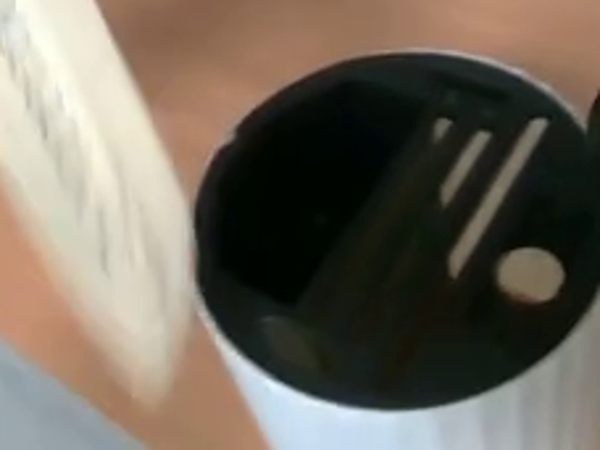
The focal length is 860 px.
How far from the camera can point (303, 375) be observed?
0.943ft

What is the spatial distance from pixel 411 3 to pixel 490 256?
0.407 metres

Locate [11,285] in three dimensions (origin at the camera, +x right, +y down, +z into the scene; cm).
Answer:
(-19.2, 4.1, 56.4)

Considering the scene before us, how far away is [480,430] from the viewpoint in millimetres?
289

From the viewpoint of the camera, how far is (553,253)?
11.34 inches

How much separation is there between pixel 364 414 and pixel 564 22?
42.6 centimetres

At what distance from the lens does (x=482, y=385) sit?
272 millimetres

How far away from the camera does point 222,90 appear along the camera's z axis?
644mm

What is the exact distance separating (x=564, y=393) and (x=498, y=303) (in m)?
0.042

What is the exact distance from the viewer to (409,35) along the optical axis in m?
0.635

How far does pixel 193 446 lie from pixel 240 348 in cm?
20.4

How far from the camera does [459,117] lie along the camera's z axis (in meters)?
0.323

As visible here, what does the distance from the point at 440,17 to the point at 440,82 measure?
0.331 m

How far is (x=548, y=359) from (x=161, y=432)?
0.273 m

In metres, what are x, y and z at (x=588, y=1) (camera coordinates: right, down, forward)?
(0.203, -0.160, 0.622)

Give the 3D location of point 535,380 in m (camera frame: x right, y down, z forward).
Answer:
(0.071, 0.047, 0.278)

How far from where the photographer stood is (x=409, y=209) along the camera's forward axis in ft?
1.016

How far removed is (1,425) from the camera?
147.4 cm
